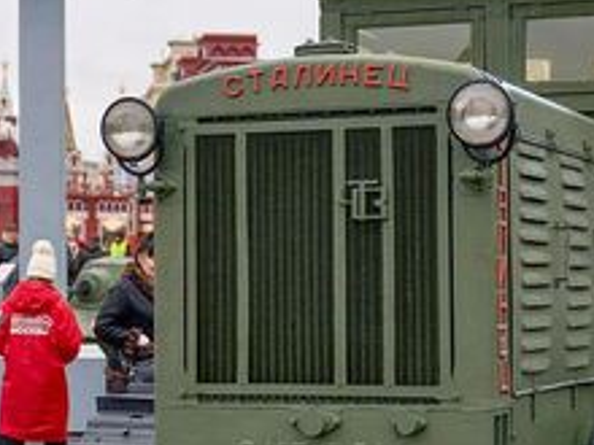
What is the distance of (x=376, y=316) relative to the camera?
6.23 m

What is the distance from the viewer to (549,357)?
6.49 meters

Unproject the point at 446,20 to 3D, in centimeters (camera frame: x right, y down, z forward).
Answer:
(68, -92, 773)

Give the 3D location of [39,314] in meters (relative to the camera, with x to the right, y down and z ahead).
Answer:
(-1.69, 0.60, 11.31)

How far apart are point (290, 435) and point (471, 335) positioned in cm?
78

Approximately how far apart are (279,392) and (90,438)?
48.3 inches

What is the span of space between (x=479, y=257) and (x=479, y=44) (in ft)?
6.06

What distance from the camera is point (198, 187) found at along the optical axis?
6.49 m

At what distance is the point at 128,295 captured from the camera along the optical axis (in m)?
12.3

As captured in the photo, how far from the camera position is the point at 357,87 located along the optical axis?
6.25 metres

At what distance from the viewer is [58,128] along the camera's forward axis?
1507cm

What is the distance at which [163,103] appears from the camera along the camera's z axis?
658cm

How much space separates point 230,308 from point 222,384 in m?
0.29

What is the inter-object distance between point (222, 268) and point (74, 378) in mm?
9086

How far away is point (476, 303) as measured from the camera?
19.9 feet

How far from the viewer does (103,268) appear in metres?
19.2

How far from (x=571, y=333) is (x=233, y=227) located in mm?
1416

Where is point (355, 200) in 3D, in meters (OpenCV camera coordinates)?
(0.21, -0.08, 6.22)
